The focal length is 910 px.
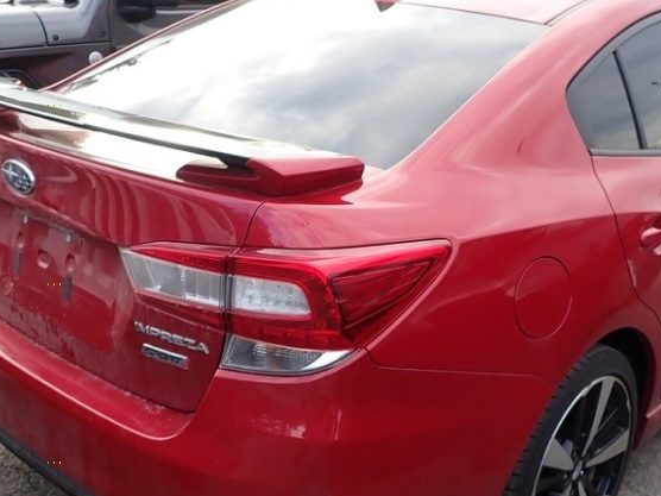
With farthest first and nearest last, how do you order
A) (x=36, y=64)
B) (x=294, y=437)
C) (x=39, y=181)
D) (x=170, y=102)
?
(x=36, y=64) > (x=170, y=102) > (x=39, y=181) > (x=294, y=437)

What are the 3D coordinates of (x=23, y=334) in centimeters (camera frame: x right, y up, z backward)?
(-80, -23, -241)

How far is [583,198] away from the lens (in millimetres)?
2360

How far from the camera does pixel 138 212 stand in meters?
1.99

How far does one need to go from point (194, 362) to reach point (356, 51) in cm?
111

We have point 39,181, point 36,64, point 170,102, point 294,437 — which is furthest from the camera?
point 36,64

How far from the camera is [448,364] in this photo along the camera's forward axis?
1978 millimetres

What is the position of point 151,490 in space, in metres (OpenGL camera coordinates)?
(-0.40, -0.54, -2.04)

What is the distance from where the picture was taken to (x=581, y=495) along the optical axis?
260 cm

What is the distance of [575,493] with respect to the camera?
258 cm

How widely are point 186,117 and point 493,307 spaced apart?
1.04 metres

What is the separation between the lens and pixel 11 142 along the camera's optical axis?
232 centimetres

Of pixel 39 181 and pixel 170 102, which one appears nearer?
pixel 39 181

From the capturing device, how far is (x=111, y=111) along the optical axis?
241 cm

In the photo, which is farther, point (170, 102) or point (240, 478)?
point (170, 102)

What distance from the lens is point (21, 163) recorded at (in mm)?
2267

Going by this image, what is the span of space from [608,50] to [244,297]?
1438 millimetres

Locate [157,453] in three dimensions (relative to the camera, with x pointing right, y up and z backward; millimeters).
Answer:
(-379, -451, -1998)

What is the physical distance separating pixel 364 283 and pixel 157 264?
1.46 feet

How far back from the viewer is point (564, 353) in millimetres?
2276

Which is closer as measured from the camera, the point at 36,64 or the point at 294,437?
the point at 294,437

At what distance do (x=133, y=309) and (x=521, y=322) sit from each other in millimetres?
893

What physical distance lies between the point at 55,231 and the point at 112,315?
298 mm
